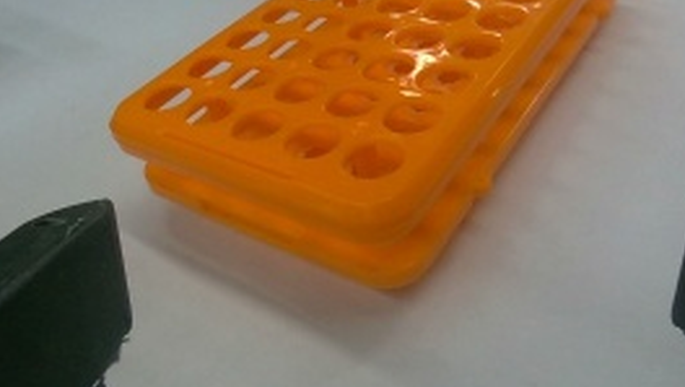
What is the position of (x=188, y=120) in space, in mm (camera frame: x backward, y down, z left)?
(-197, -25, 53)

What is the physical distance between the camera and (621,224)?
19.4 centimetres

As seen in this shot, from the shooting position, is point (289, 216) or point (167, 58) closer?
point (289, 216)

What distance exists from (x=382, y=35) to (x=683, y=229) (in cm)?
13.2

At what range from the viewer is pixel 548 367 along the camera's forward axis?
15.8 cm

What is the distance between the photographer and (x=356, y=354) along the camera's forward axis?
0.565ft

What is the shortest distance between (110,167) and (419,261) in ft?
0.555

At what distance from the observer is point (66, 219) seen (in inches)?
3.26

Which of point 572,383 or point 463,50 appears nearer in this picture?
point 572,383

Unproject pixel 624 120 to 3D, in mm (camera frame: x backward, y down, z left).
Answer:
(-236, -31, -119)

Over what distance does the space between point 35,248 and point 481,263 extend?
0.147m

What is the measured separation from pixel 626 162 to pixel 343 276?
120 millimetres

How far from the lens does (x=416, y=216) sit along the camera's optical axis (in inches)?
6.16

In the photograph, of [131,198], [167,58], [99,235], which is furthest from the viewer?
[167,58]

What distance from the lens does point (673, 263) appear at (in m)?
0.178

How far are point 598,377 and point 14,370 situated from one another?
0.145 metres

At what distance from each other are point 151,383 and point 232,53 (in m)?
0.127

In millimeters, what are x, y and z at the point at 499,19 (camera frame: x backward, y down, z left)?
(-221, -67, -61)

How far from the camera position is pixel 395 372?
0.165 meters

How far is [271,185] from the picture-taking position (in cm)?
16.7

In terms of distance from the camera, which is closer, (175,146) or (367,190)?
(367,190)

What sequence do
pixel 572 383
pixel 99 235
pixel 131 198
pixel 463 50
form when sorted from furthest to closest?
pixel 131 198, pixel 463 50, pixel 572 383, pixel 99 235

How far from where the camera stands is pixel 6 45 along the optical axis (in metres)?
0.401
